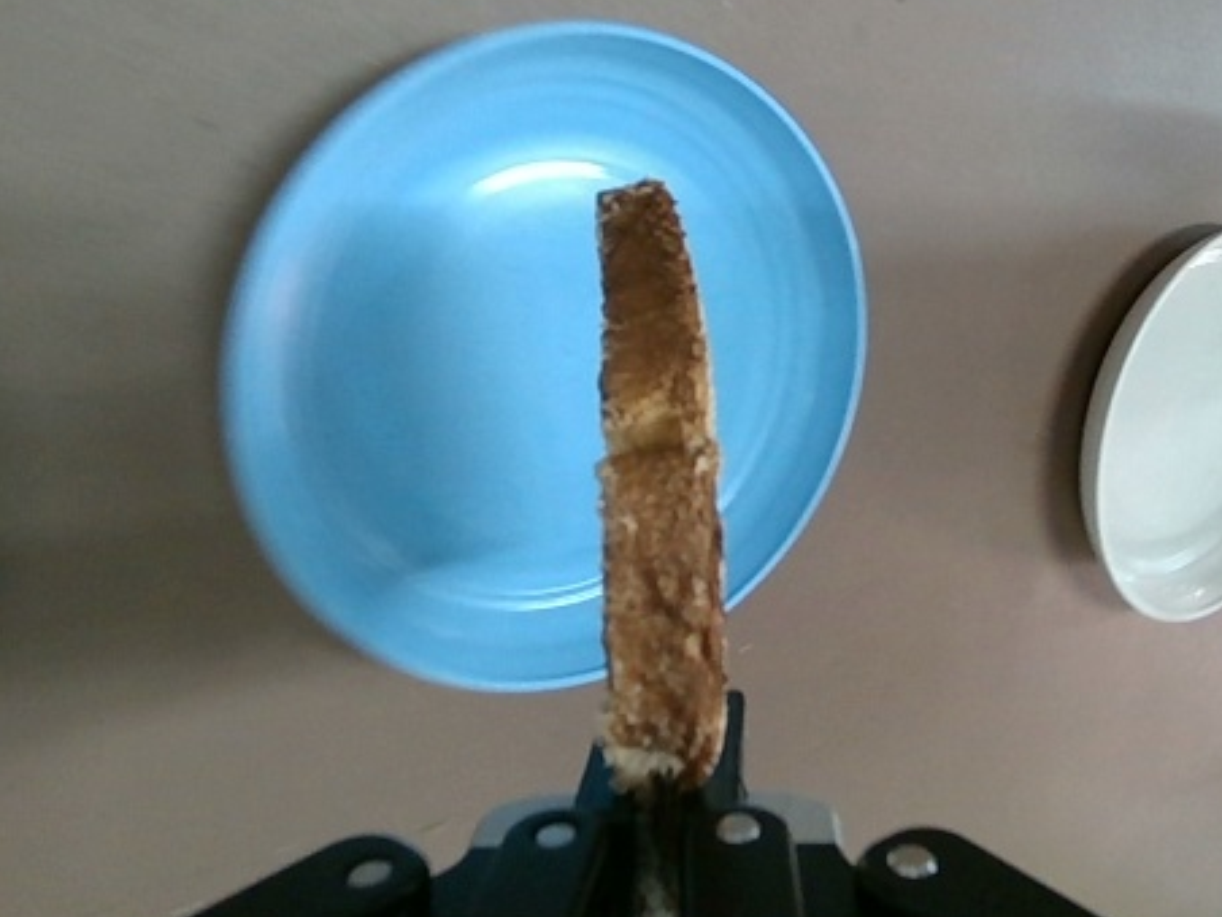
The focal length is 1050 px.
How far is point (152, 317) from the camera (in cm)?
26.5
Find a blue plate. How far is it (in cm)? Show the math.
Position in the image: (412, 358)
Opposite edges: (247, 510), (837, 191)
Size in pixels = sqrt((837 - 247)^2 + (510 - 191)^2) = 671 px
Actual size ≈ 20.0 cm
Depth = focal length * actual size / size in pixels = 1050 * 20.0 / 671 = 31.3 cm
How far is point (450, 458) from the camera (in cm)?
30.8
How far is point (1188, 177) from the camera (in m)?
0.489
